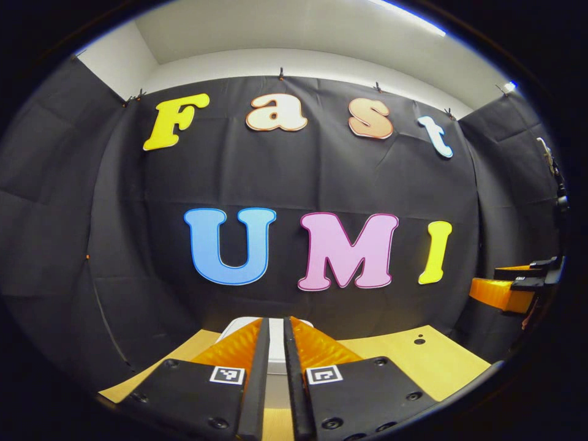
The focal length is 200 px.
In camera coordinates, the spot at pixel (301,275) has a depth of 26.1in.
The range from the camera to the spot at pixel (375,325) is 27.0in.
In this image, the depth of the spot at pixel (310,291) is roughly 26.2in.
